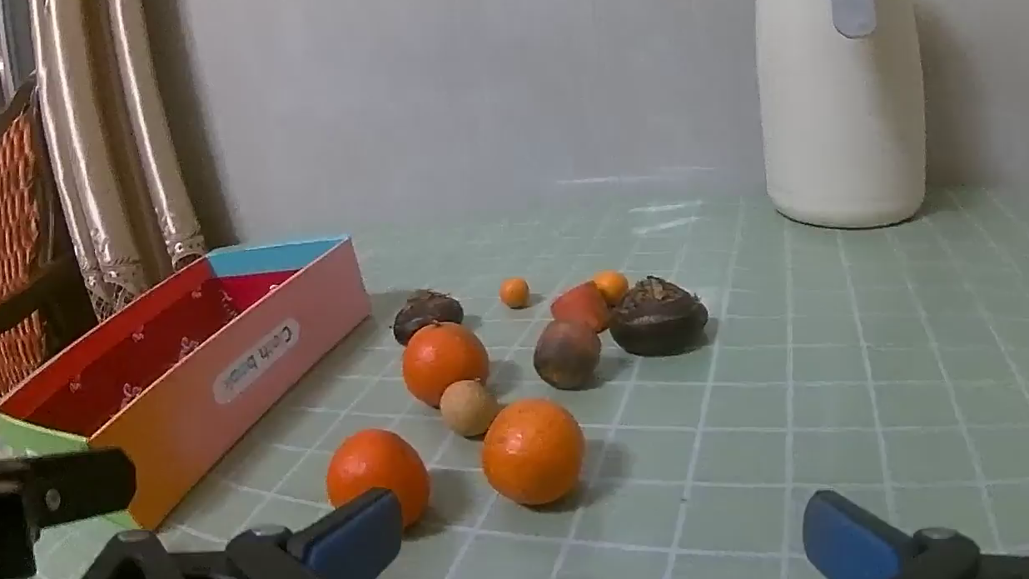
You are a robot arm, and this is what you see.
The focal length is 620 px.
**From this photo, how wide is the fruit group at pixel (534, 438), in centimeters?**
Probably around 3.6 centimeters.

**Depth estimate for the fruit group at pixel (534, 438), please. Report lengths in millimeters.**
208 millimeters, roughly.

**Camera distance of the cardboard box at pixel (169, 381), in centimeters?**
It's 24.2 centimeters away.

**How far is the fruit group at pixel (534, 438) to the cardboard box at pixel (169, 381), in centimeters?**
Straight line: 18.8 centimeters.

